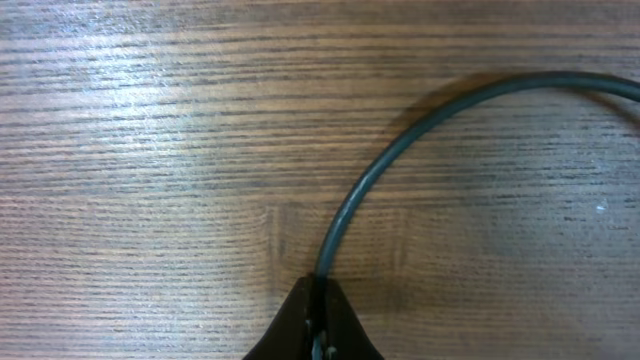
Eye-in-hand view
Work out how far the point at (556, 227) is from the camera's viewpoint. [cm] Roughly is fine.
About 10 cm
How far away does the point at (325, 60) sit from the point where this was shot? [cm] Roughly is fine.
About 9 cm
I need to know if the point at (447, 266) is closer than 20 cm to the camera.
Yes
I'm checking: the point at (256, 169) further than 16 cm from the camera?
No
Is the separation between the point at (618, 274) and the camera under 20 cm?
Yes
